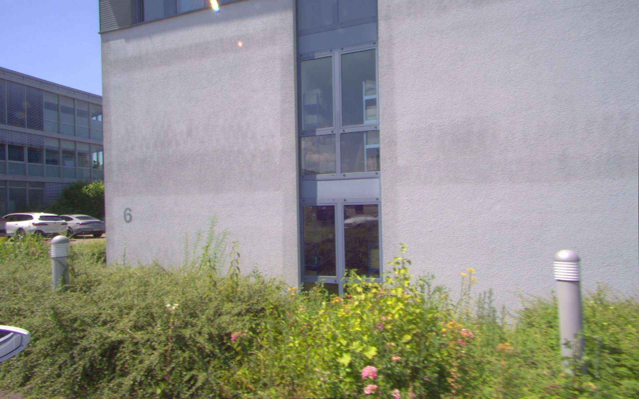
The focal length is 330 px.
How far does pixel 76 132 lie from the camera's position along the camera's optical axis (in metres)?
28.9

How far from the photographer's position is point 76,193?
1010 inches

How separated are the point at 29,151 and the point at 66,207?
5.34 m

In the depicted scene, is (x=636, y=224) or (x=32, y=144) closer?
(x=636, y=224)

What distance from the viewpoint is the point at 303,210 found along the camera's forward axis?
7504 millimetres

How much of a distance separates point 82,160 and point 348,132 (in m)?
36.6

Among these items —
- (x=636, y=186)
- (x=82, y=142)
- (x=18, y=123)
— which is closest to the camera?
(x=636, y=186)

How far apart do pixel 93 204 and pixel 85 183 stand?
198cm

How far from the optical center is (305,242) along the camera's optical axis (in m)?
7.57

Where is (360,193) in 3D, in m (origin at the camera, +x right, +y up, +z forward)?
(0.89, 0.25, 7.08)

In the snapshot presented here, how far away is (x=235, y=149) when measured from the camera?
25.7 ft

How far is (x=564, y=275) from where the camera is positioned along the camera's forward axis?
19.0 ft

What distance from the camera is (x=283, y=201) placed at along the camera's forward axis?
24.6 ft

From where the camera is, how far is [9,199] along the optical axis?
24527mm

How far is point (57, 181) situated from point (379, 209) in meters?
30.8

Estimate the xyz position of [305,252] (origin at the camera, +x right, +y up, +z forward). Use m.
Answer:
(-0.33, -1.05, 7.63)

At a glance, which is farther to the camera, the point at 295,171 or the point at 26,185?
the point at 26,185

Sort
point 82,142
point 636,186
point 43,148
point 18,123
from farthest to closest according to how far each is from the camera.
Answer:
point 82,142, point 43,148, point 18,123, point 636,186

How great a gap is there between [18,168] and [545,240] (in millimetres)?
33570

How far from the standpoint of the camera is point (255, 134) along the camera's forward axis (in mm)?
7700

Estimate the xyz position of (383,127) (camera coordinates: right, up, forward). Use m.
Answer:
(1.31, 1.56, 6.75)

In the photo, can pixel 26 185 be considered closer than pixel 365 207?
No

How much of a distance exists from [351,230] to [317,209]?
8.50 feet
